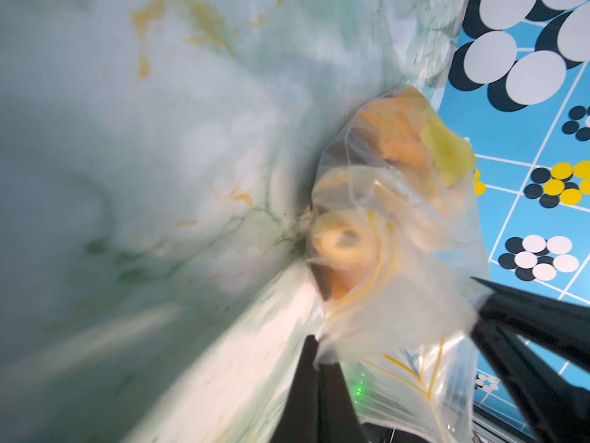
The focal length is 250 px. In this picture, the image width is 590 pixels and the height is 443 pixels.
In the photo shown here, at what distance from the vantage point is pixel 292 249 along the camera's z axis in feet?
0.40

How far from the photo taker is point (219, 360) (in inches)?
3.84

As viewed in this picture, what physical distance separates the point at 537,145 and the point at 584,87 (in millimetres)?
98

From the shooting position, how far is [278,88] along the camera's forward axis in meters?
0.08

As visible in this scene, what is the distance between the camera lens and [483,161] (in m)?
0.47

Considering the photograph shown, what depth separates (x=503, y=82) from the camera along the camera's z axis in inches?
16.43

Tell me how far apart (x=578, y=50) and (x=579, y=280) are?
1.252 feet

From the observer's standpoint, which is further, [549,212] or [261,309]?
[549,212]

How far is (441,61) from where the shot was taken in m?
0.31

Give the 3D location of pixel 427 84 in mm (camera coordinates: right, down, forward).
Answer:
(160, -154, 280)

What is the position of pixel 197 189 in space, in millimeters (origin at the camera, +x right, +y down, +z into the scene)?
(-25, -8, 66)

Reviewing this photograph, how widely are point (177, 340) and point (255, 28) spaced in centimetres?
8.4

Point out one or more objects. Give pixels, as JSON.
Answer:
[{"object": "cookies", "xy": [342, 239]}]

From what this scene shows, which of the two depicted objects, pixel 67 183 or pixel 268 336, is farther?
pixel 268 336

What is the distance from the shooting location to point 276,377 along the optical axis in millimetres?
150

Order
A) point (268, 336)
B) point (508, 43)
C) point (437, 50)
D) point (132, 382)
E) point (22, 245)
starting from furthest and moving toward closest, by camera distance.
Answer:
point (508, 43), point (437, 50), point (268, 336), point (132, 382), point (22, 245)

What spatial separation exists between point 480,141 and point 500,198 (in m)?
0.12

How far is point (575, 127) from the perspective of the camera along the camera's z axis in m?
0.38
